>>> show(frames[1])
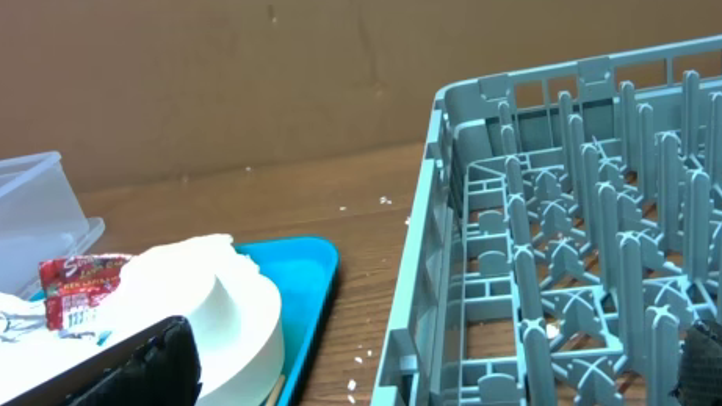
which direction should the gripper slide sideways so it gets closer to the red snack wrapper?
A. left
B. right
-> A
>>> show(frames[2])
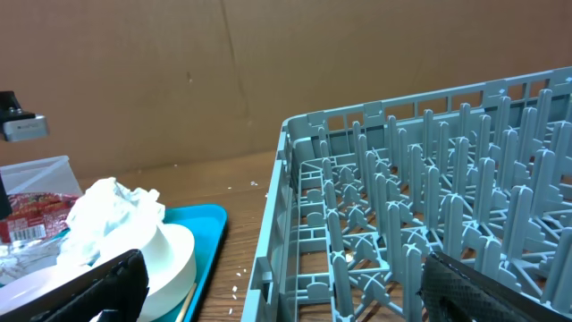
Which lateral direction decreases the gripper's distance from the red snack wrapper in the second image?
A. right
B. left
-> B
